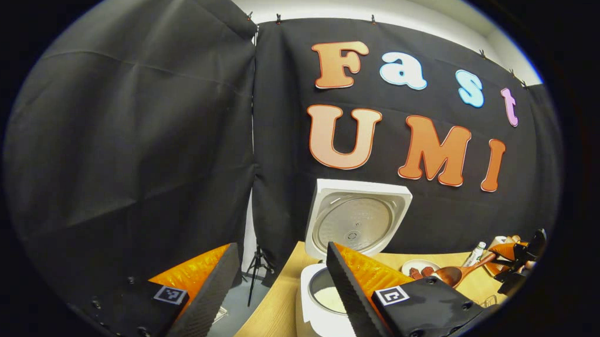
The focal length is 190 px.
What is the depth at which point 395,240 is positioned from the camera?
0.77 m

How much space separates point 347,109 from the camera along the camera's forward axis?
2.607 ft

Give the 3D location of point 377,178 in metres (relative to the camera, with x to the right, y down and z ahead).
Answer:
(0.347, 0.050, 0.788)

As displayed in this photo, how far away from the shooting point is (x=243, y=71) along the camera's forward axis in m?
0.78

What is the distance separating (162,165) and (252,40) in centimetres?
91.7

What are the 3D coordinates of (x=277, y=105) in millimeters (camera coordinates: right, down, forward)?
(-114, -370, 918)

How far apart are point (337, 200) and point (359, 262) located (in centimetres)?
28.3

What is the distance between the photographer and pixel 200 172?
59.2cm

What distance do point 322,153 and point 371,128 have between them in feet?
0.87

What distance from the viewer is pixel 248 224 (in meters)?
1.07

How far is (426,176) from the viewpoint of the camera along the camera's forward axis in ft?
2.30

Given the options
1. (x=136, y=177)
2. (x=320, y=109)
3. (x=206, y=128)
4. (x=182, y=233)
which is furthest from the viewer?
(x=320, y=109)

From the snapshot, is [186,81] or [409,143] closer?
[186,81]

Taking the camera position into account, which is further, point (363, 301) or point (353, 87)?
point (353, 87)

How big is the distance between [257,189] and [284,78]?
27.75 inches

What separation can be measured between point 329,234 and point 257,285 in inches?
48.48

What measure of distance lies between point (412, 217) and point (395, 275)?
825 mm

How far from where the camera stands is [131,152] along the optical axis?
304 mm

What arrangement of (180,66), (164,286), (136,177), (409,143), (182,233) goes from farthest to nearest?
(409,143), (182,233), (180,66), (136,177), (164,286)

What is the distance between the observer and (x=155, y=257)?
0.38 metres

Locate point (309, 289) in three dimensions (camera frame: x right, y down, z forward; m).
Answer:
(0.028, 0.311, 0.342)

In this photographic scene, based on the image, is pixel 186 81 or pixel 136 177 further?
pixel 186 81

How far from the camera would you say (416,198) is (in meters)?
0.73
